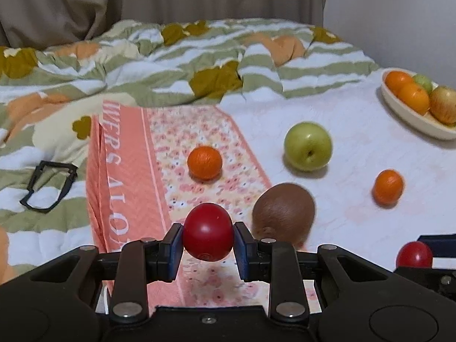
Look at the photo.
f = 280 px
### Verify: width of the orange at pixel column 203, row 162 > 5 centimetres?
no

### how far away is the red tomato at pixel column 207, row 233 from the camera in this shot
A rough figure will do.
14 centimetres

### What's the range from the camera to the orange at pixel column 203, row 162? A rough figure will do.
28 centimetres

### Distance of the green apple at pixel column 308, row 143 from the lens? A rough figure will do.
27 centimetres

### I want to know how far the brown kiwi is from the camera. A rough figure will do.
22 centimetres

